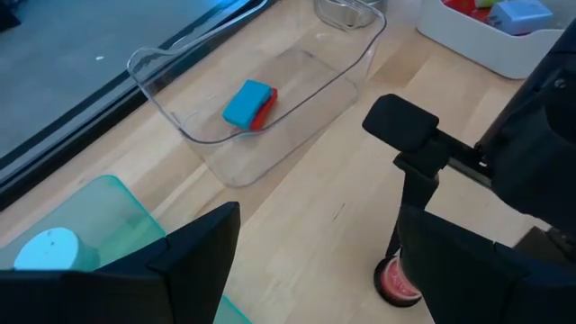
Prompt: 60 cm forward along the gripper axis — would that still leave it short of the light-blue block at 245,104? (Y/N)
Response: N

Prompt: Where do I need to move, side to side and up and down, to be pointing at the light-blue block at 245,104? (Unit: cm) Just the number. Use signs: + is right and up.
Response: -6.7, 0.2

